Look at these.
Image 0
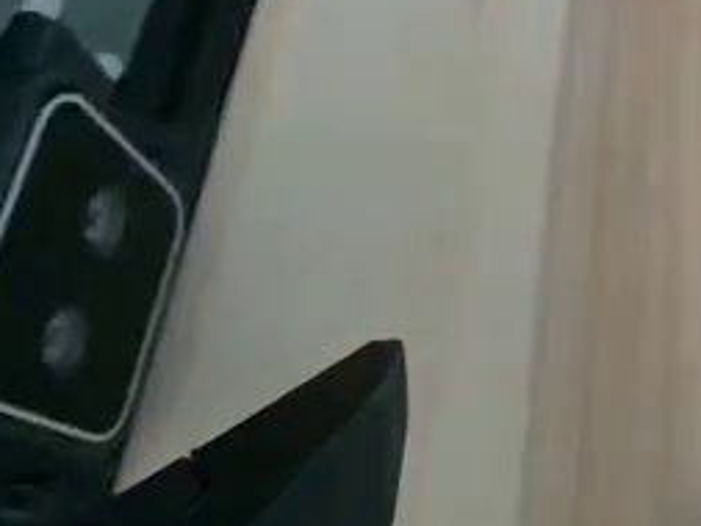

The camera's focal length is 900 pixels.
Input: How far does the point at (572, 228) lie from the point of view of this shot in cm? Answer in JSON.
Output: {"answer_cm": 16.8}
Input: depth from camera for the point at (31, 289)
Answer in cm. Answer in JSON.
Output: {"answer_cm": 13.3}
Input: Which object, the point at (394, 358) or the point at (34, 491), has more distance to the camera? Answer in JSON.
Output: {"answer": "point at (34, 491)"}
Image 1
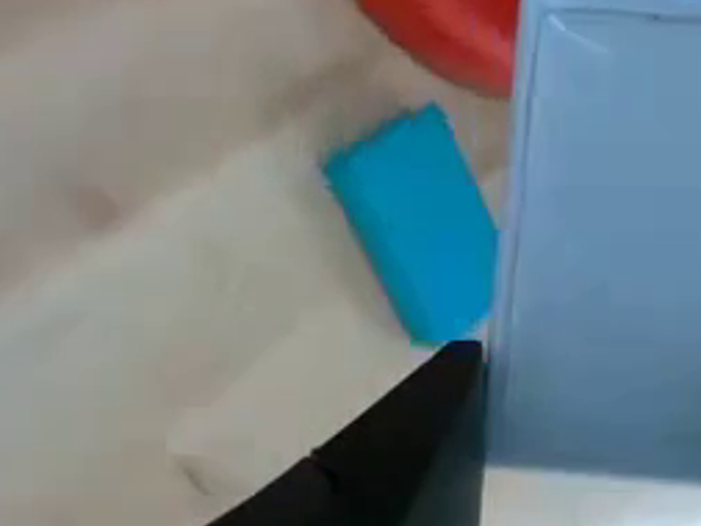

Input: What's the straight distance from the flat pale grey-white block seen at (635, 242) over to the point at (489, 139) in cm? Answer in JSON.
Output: {"answer_cm": 19.0}
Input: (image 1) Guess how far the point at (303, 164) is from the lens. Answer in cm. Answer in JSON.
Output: {"answer_cm": 25.2}
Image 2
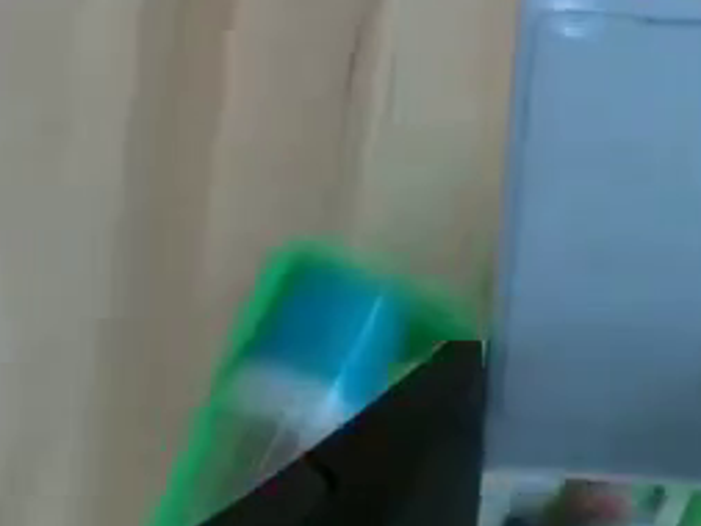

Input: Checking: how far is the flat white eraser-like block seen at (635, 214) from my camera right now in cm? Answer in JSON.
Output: {"answer_cm": 10.5}
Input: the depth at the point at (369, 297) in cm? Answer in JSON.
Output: {"answer_cm": 22.9}
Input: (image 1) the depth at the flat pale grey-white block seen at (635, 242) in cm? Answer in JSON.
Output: {"answer_cm": 9.8}
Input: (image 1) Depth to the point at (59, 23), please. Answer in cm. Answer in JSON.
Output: {"answer_cm": 22.0}
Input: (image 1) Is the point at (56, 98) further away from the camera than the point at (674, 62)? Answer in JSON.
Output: {"answer": true}
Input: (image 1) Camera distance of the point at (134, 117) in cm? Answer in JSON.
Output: {"answer_cm": 22.9}
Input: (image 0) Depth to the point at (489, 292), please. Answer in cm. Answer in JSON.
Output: {"answer_cm": 16.6}
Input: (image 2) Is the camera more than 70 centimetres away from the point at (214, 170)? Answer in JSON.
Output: {"answer": false}
